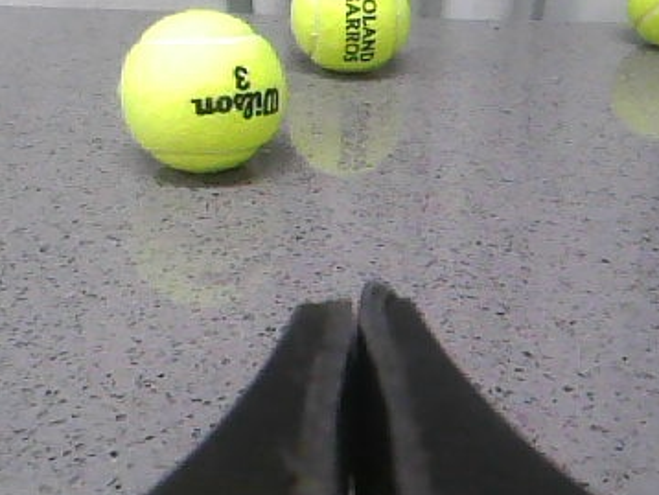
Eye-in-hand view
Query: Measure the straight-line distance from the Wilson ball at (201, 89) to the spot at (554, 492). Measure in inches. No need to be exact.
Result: 12in.
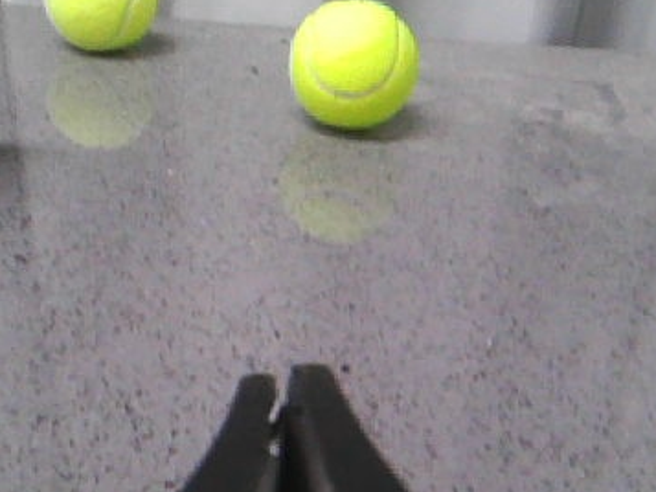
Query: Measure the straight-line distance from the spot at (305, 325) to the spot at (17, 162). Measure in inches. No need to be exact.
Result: 7in.
